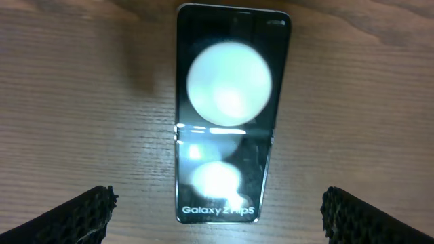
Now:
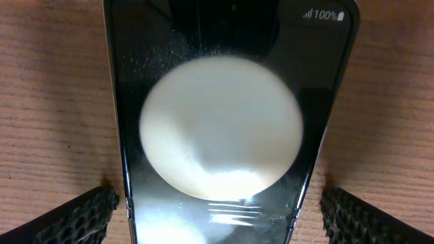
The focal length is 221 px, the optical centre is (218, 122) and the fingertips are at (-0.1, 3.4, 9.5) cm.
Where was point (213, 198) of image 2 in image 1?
[224, 124]
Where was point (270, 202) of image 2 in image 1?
[257, 126]
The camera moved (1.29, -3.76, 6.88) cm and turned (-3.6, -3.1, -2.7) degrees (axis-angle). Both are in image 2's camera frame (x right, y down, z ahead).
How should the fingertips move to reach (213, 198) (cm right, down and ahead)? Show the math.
In image 1: (224, 124)
Lens distortion: small
Without the rotation = (224, 124) rotated by (3.6, 3.1, 2.7) degrees = (236, 111)
Shift in y = 111 - 198 = -87 px
Pixels from centre = 111 - 122 = -11 px
Depth = (focal length * move down - pixels from centre * move ahead) / shift = (221 * (-3.76) - (-11) * 6.88) / (-87) = (-830.96 - (-75.68)) / (-87) = -755.28 / (-87) = 8.7 cm
Right of the camera = (x - centre x) * depth / focal length = (213 - 218) * 8.7 / 221 = -0.2 cm
Down from the camera = (y - centre y) * depth / focal length = (198 - 122) * 8.7 / 221 = 3.0 cm
From the fingertips = (right, down, depth) - fingertips = (-0.2, 3.0, 8.7) - (-0.1, 3.4, 9.5) = (-0.1, -0.4, -0.8) cm
Between the fingers? yes
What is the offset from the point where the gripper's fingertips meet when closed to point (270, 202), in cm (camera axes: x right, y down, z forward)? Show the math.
In image 1: (257, 126)
Lens distortion: small
Without the rotation = (257, 126) rotated by (3.6, 3.1, 2.7) degrees = (270, 114)
Shift in y = 114 - 202 = -88 px
Pixels from centre = 114 - 122 = -8 px
Depth = (focal length * move down - pixels from centre * move ahead) / shift = (221 * (-3.76) - (-8) * 6.88) / (-88) = (-830.96 - (-55.04)) / (-88) = -775.92 / (-88) = 8.8 cm
Right of the camera = (x - centre x) * depth / focal length = (270 - 218) * 8.8 / 221 = 2.1 cm
Down from the camera = (y - centre y) * depth / focal length = (202 - 122) * 8.8 / 221 = 3.2 cm
From the fingertips = (right, down, depth) - fingertips = (2.1, 3.2, 8.8) - (-0.1, 3.4, 9.5) = (2.2, -0.2, -0.7) cm
Between the fingers? maybe
